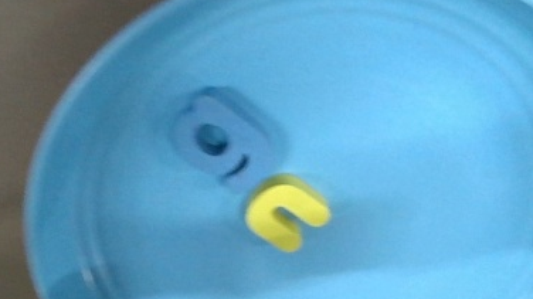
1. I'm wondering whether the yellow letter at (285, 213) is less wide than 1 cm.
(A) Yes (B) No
B
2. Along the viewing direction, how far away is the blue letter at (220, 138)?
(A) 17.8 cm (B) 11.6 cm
A
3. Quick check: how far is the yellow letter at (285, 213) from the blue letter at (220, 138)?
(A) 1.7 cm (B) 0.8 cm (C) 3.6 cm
C
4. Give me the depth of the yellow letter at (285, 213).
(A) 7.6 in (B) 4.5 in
A
